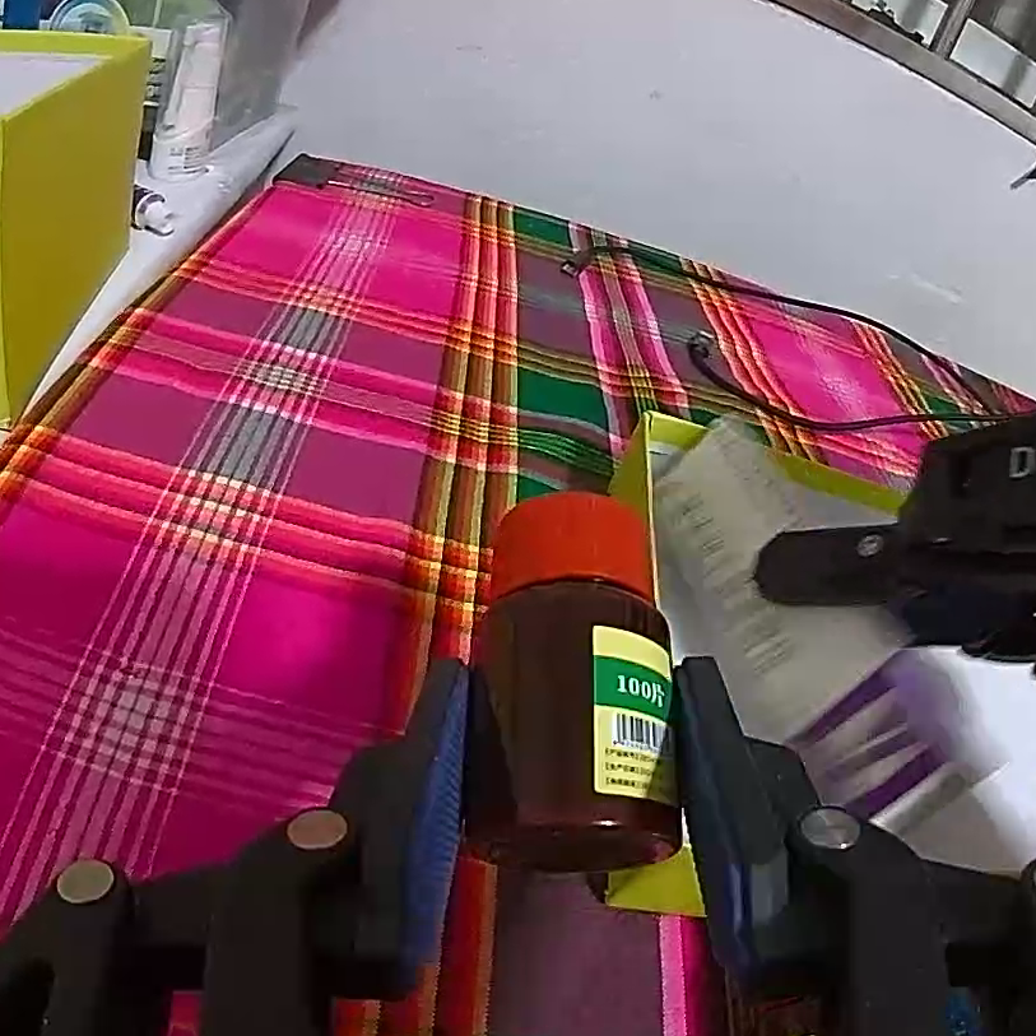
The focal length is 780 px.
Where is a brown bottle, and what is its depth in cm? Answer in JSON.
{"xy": [576, 702], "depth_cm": 10.1}
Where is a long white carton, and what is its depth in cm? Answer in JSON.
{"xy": [742, 588], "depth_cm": 19.5}
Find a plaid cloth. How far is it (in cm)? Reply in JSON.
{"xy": [226, 473], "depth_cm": 21.4}
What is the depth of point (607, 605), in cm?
11.2
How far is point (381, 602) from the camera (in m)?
0.199
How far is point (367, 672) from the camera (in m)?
0.181
